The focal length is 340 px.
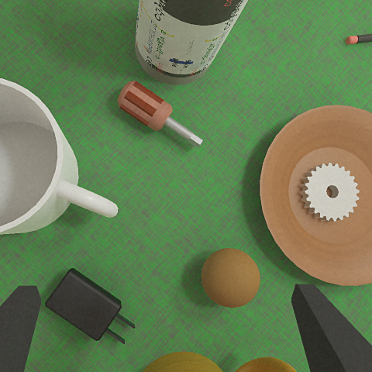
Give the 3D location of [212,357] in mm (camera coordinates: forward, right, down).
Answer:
(264, 21, 134)

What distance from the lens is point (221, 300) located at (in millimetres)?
237

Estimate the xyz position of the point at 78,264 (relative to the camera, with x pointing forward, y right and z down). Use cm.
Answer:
(25.2, -8.2, 6.0)

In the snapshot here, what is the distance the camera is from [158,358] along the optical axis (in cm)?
25.5

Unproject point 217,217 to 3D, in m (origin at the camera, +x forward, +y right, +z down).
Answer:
(0.278, 0.025, 0.026)

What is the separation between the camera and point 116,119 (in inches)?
10.66

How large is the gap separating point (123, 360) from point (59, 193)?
14.3cm

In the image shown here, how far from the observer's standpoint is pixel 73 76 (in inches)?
10.55

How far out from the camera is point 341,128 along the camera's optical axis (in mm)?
298

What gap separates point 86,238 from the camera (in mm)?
255

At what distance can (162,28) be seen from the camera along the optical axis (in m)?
0.21

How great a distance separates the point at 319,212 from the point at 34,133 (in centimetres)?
23.6

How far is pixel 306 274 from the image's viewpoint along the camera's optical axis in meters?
0.29

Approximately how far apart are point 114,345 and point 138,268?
0.06 metres

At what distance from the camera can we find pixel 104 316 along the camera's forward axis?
234 millimetres

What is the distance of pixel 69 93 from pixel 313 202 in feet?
0.71

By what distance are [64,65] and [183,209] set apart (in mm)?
153
